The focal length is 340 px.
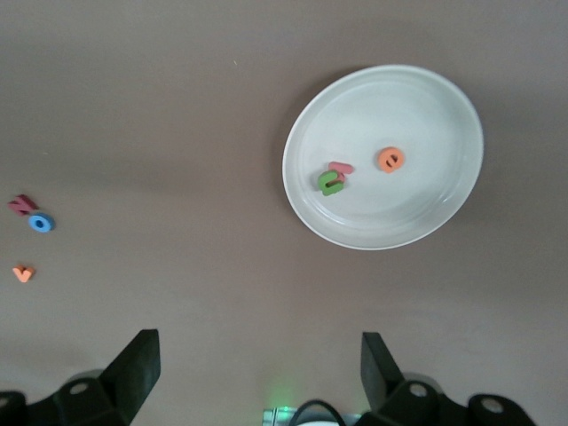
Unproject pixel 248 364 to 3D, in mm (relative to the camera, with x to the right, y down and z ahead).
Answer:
(-61, 243, 554)

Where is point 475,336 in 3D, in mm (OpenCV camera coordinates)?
(276, 179, 496)

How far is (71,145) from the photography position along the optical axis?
377 mm

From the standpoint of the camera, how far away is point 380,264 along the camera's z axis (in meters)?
0.44

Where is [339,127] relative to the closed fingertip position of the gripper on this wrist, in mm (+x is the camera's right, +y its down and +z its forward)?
(65, -148, 185)

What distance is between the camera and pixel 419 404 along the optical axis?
9.8 cm

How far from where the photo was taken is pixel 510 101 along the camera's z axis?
33.3 centimetres

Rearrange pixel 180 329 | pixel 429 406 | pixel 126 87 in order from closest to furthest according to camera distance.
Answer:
1. pixel 429 406
2. pixel 126 87
3. pixel 180 329

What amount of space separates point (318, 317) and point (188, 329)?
198 mm

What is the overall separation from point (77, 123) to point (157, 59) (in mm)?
118

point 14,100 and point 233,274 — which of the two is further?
point 233,274

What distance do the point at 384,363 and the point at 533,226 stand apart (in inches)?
15.10

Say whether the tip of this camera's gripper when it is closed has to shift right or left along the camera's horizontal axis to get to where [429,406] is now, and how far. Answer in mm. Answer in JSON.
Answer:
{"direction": "right", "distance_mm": 52}

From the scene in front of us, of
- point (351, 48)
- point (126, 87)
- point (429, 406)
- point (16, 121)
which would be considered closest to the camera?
point (429, 406)

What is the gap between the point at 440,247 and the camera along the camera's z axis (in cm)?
42.2

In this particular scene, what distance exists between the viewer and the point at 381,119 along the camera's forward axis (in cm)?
34.3

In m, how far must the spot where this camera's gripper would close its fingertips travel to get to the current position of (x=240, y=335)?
0.38

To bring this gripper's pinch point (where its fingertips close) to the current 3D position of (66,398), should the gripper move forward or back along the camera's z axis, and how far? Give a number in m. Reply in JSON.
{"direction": "back", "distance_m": 0.063}

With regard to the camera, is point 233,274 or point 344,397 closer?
point 233,274

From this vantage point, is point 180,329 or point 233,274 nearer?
point 233,274

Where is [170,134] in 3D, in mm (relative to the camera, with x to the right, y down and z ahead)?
(-123, -85, 365)

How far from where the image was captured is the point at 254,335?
0.52 meters

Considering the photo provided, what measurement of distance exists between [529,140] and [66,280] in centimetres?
60.0

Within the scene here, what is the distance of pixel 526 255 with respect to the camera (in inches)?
16.58

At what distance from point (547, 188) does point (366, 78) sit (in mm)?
243

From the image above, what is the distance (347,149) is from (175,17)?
205 millimetres

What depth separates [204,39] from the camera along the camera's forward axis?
1.042 ft
